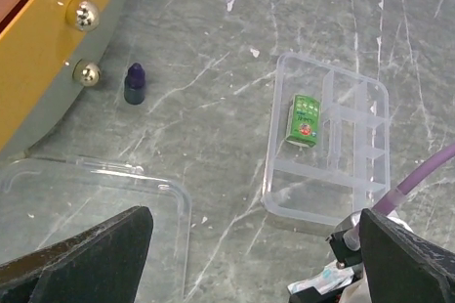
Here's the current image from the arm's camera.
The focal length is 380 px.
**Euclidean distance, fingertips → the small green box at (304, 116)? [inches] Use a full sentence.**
The Euclidean distance from the gripper fingertips to the small green box is 12.2 in.

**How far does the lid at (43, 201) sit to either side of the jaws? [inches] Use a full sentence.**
With respect to the gripper tips, the lateral displacement of the lid at (43, 201) is 8.1 in left.

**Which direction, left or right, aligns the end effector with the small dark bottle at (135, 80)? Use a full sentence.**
To bring the tool in line with the small dark bottle at (135, 80), nudge it left.

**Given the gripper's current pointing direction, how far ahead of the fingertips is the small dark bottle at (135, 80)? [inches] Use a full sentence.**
The forward offset of the small dark bottle at (135, 80) from the gripper's fingertips along the gripper's pointing direction is 8.5 in.

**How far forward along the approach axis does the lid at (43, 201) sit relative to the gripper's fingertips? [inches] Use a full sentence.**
The forward offset of the lid at (43, 201) from the gripper's fingertips along the gripper's pointing direction is 4.5 in.

